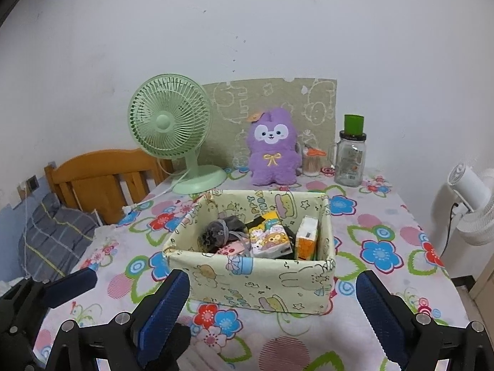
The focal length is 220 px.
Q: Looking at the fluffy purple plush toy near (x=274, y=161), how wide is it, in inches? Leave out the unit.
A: 4.8
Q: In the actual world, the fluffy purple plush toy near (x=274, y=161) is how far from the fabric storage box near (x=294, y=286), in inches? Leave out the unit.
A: 15.3
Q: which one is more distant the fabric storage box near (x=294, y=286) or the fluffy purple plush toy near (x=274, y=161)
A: fluffy purple plush toy
